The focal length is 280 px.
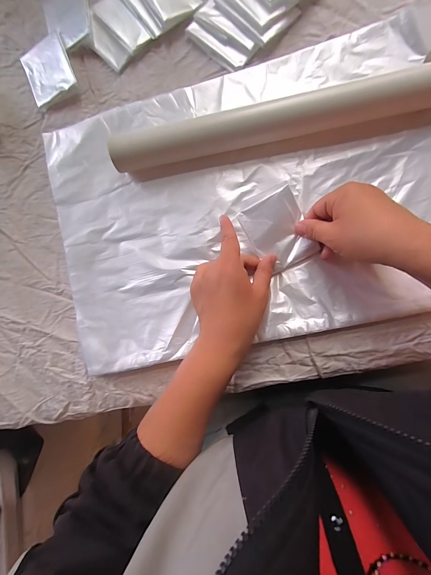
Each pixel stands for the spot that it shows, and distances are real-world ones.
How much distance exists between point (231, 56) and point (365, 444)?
0.413m

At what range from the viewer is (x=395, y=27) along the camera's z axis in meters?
0.295

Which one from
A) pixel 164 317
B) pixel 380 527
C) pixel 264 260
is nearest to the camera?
pixel 380 527

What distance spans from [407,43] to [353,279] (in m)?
0.255

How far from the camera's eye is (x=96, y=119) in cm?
34.8

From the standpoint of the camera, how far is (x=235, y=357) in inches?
10.10

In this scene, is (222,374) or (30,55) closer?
(222,374)

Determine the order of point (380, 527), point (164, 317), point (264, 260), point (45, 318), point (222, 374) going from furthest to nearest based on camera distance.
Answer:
point (45, 318) > point (164, 317) > point (264, 260) > point (222, 374) > point (380, 527)

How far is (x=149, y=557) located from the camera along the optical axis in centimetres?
17.8

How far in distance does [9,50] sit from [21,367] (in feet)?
1.417

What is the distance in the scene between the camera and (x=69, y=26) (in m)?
0.359

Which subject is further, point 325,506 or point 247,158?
point 247,158

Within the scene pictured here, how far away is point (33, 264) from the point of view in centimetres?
36.1

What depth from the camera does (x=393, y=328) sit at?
0.295 meters

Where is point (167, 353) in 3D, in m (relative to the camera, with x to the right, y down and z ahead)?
(-0.055, 0.076, 0.317)

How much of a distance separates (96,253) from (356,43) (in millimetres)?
378

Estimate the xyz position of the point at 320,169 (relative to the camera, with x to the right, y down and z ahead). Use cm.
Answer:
(11.6, -13.0, 30.6)

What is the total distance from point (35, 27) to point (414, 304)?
0.586m

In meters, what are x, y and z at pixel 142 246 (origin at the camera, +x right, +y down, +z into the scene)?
(-0.088, -0.050, 0.336)

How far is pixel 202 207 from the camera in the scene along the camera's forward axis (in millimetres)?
323

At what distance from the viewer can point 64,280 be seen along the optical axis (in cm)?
36.0

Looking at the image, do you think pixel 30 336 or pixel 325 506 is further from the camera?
pixel 30 336

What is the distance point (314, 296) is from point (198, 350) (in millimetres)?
140
